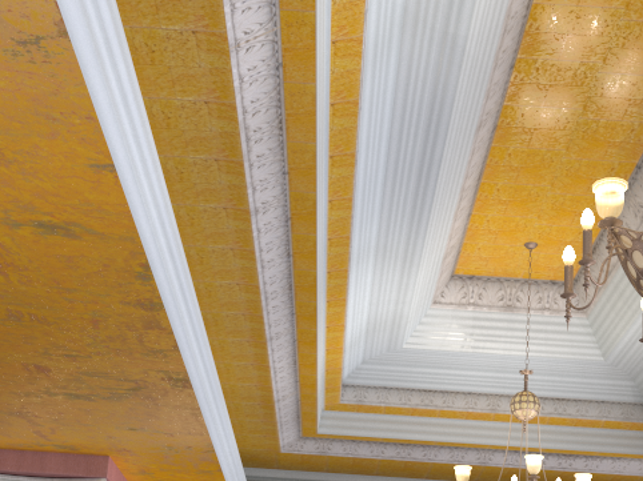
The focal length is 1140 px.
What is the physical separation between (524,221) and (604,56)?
1.88m

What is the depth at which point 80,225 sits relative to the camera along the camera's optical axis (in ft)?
14.2

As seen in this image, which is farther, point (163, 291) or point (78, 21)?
point (163, 291)

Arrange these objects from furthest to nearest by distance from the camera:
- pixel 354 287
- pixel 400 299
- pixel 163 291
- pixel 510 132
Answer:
pixel 400 299 → pixel 354 287 → pixel 510 132 → pixel 163 291

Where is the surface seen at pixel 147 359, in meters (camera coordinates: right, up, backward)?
(-0.86, -0.58, -5.69)

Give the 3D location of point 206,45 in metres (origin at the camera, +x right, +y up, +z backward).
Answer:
(-0.41, 0.66, -4.27)

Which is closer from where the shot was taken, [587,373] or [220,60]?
[220,60]

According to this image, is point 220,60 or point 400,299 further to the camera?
point 400,299

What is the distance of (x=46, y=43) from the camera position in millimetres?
3307

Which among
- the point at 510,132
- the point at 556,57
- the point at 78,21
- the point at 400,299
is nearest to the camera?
the point at 78,21

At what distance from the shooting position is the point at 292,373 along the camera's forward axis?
7751 millimetres

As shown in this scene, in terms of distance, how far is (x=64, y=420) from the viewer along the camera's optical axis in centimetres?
685

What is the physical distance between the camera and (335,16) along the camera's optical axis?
457cm

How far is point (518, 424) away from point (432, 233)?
2666 millimetres

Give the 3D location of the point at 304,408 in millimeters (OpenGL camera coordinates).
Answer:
(-126, -1250, -8549)

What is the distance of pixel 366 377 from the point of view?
30.0 feet

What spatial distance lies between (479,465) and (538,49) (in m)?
4.26

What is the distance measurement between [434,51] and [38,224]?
78.5 inches

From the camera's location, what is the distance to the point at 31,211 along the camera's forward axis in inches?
168

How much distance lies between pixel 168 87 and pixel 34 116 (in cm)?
93

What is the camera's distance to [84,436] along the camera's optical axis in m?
7.16

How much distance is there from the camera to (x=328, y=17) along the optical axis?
180 inches

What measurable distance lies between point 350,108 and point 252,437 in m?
4.46
